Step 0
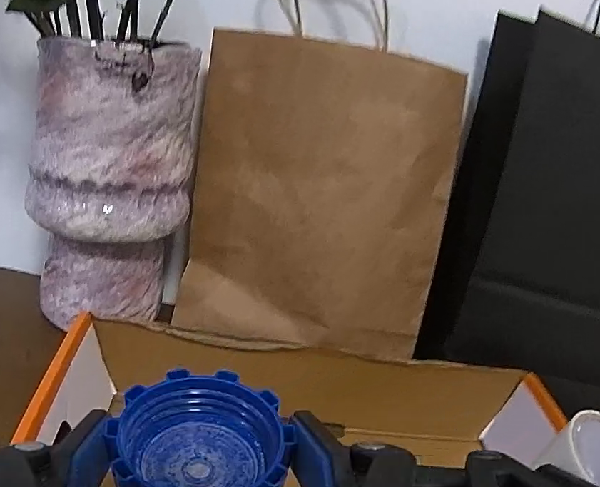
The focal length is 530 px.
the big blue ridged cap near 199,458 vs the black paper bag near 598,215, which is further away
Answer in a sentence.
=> The black paper bag is farther.
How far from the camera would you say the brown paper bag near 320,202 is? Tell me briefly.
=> Somewhere near 41.3cm.
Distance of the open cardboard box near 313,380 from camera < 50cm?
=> Yes
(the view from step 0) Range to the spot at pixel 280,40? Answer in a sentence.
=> The spot at pixel 280,40 sits about 39.5cm away.
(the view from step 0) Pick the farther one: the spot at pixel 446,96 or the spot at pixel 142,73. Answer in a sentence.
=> The spot at pixel 446,96 is the farther one.
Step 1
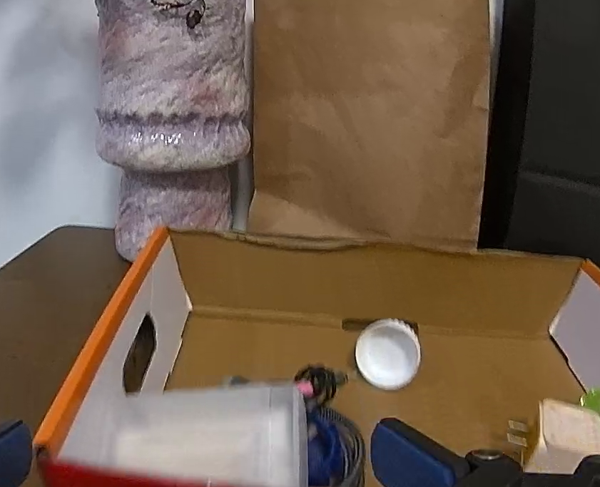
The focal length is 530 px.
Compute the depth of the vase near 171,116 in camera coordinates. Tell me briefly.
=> Close to 39.3cm.
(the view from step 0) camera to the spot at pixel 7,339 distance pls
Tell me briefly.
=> Approximately 38.5cm.
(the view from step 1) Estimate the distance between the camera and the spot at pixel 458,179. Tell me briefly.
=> 43.7cm.
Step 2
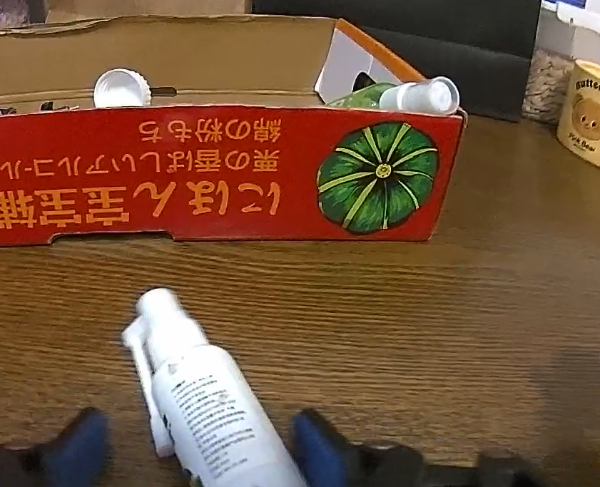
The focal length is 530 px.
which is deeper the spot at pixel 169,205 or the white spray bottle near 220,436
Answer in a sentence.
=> The spot at pixel 169,205 is the farther one.
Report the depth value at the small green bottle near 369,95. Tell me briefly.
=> Looks like 27.8cm.
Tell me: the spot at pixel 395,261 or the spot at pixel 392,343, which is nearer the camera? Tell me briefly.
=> The spot at pixel 392,343.
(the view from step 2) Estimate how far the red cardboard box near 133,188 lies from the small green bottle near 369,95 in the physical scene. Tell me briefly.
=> About 13.4cm, straight-line.
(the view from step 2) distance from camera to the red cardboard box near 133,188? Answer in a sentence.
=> The camera is 22.6cm from the red cardboard box near 133,188.
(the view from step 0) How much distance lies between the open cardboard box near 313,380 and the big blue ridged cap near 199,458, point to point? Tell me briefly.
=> Straight line: 22.8cm.
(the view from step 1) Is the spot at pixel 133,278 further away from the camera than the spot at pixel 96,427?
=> Yes
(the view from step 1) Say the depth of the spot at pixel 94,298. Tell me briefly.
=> 40.3cm.
